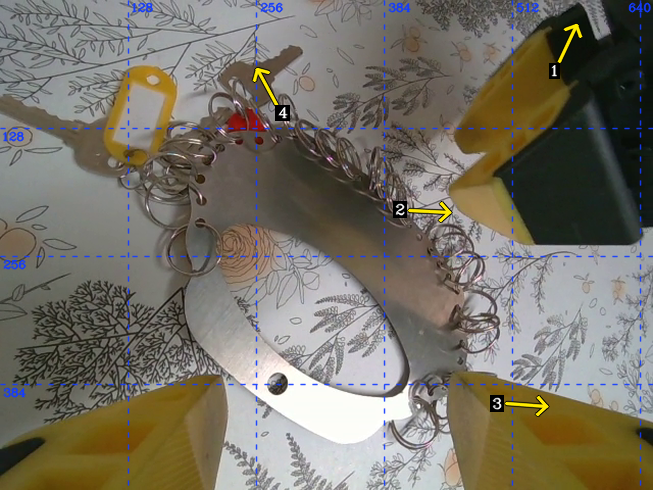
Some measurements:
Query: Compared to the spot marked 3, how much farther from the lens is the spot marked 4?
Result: 13.1 centimeters.
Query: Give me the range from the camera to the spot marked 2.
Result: 24.0 centimeters.
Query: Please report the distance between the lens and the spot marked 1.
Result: 17.2 centimeters.
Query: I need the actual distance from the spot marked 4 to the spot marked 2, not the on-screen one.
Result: 13.5 centimeters.
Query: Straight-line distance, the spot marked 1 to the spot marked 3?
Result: 17.4 centimeters.
